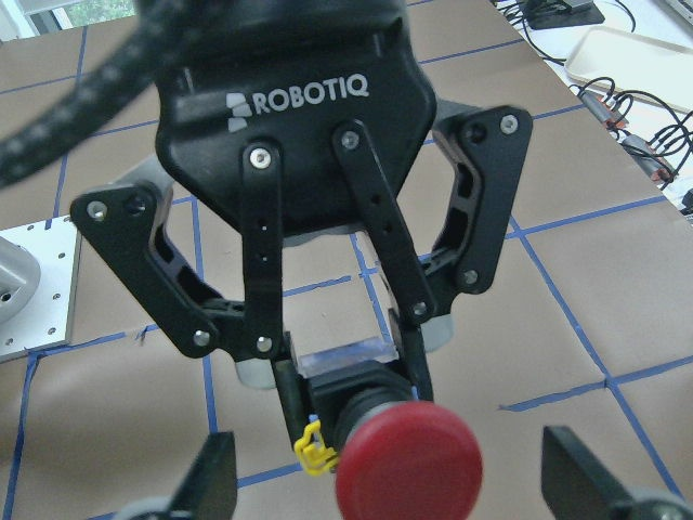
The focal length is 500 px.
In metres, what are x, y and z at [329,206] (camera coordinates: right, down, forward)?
(-0.006, -0.016, 0.153)

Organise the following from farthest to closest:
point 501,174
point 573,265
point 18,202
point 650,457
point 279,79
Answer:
1. point 18,202
2. point 573,265
3. point 650,457
4. point 501,174
5. point 279,79

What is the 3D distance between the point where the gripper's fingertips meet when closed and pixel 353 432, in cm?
3.0

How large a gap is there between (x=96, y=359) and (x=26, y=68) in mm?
865

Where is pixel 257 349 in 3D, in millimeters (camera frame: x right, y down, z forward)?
(-30, 29, 163)

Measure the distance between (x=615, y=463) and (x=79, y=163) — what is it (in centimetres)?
97.5

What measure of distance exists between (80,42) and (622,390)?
134.4 centimetres

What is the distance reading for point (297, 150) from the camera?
0.142 metres

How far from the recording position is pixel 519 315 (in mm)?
664

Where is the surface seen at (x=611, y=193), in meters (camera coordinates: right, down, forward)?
(0.405, -0.103, 0.776)

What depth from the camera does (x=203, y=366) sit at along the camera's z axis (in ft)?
2.176

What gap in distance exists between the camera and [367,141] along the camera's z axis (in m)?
0.141

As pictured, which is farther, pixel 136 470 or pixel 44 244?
pixel 44 244

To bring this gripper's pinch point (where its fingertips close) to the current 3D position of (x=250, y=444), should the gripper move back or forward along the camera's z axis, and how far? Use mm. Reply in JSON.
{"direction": "forward", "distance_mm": 436}

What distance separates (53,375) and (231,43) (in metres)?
0.702

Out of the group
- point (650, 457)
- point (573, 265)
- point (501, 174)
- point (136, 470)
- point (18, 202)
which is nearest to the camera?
point (501, 174)

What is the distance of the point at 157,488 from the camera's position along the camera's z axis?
57.6 centimetres

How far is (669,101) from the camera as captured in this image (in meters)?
0.968

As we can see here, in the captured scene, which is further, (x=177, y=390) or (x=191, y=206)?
(x=191, y=206)

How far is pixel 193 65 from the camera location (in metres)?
0.124

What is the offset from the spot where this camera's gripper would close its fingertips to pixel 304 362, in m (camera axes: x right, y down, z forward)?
(-0.027, -0.021, 0.019)

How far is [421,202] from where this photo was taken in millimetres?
801

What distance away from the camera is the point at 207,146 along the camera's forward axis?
0.463 feet

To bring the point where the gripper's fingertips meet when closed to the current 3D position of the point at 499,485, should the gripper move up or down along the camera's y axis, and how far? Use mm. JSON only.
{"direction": "down", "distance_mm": 187}

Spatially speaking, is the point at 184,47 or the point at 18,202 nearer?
the point at 184,47

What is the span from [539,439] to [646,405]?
0.134m

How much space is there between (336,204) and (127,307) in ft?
2.191
